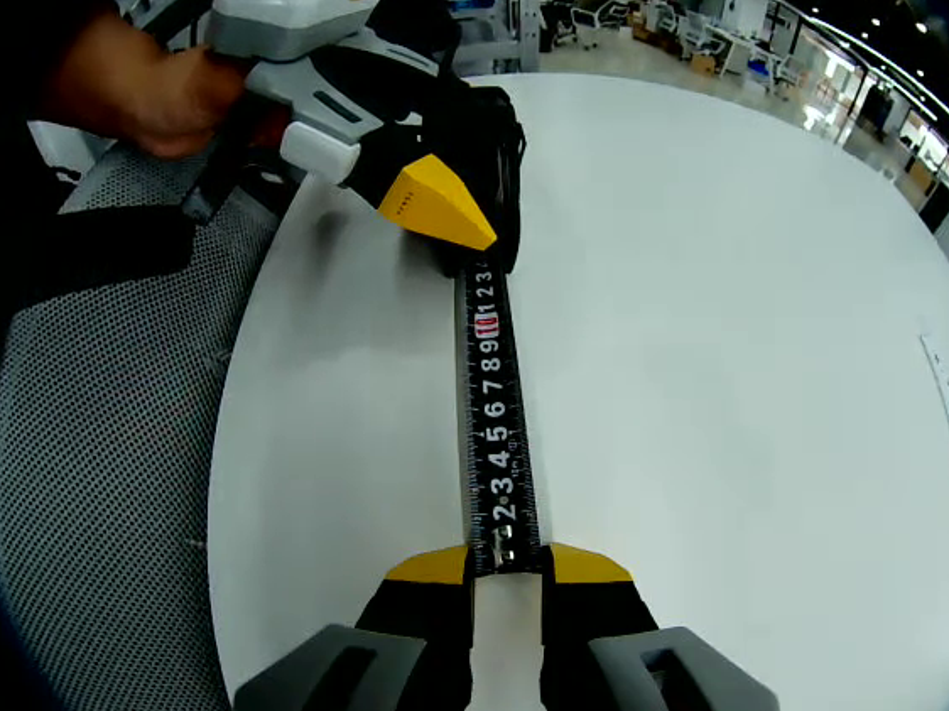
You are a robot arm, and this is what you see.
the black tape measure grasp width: 2.0 centimeters
